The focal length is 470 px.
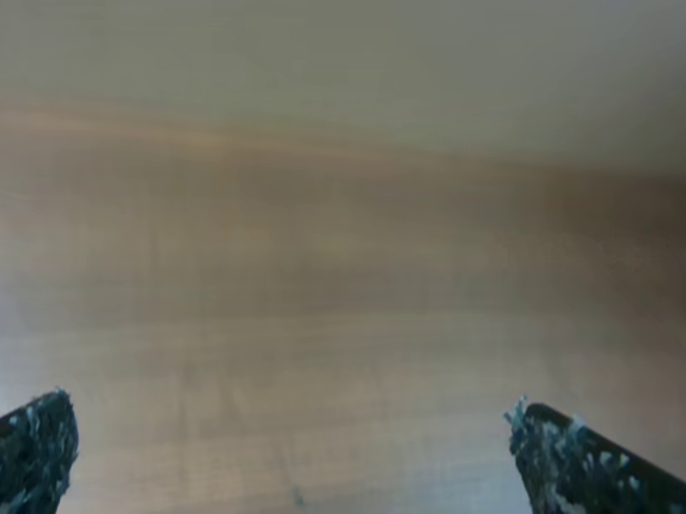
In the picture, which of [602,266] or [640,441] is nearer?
[640,441]

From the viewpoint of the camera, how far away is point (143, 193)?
0.428 metres

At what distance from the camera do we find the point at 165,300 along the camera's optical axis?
1.245 ft

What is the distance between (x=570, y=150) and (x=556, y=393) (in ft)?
1.277

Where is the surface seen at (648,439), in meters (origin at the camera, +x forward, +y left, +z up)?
(0.486, -0.304, -0.183)

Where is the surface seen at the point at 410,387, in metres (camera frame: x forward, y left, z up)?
(0.420, -0.060, -0.117)

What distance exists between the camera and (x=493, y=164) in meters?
0.650

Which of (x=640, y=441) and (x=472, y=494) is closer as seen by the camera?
(x=472, y=494)

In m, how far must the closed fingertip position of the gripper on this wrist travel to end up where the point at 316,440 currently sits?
0.291

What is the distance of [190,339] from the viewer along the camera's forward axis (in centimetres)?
37.1

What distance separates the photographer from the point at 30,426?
75mm

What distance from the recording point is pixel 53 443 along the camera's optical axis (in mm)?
82

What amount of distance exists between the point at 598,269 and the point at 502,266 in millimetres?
149

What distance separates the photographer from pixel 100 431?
1.021 feet

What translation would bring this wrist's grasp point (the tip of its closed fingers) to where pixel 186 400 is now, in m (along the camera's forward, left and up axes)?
(0.249, 0.110, -0.075)

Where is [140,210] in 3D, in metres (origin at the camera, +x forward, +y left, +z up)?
(0.417, 0.188, 0.043)

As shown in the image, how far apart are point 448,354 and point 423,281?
0.080 m

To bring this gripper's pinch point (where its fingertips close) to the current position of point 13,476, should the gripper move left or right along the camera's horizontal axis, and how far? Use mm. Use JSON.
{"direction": "left", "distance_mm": 45}

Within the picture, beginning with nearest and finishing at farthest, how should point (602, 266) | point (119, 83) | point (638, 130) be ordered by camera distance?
point (119, 83)
point (602, 266)
point (638, 130)

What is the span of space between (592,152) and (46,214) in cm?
72.2

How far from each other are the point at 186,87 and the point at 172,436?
341 mm

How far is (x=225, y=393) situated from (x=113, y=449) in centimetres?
8.7

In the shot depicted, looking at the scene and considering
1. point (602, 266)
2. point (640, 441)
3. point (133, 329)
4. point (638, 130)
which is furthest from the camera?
point (638, 130)

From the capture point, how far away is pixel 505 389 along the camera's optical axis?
1.498ft

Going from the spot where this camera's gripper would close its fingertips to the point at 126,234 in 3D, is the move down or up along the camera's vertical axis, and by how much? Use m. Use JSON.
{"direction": "up", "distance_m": 0.054}

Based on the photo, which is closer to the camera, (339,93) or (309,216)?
(309,216)

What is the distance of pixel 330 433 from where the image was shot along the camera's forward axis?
371 millimetres
